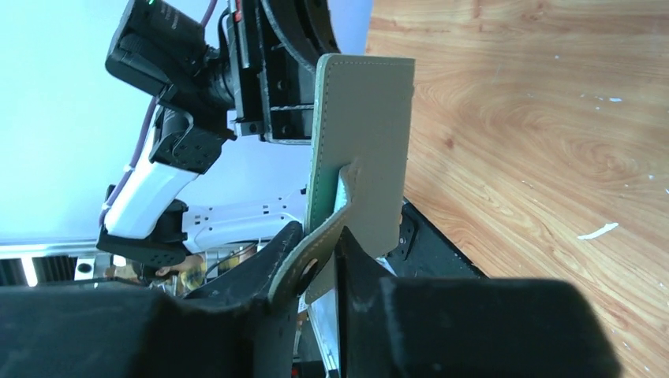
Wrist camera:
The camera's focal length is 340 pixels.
pixel (374, 133) depth estimate - 0.147 m
pixel (214, 134) depth estimate - 0.320 m
pixel (65, 198) depth estimate - 0.725 m
pixel (259, 257) depth estimate - 0.103 m
pixel (312, 242) depth estimate - 0.108 m
pixel (362, 146) depth estimate - 0.144 m
camera-to-pixel (99, 93) distance - 0.652 m
Distance (pixel (312, 242), pixel (99, 93)) - 0.730 m
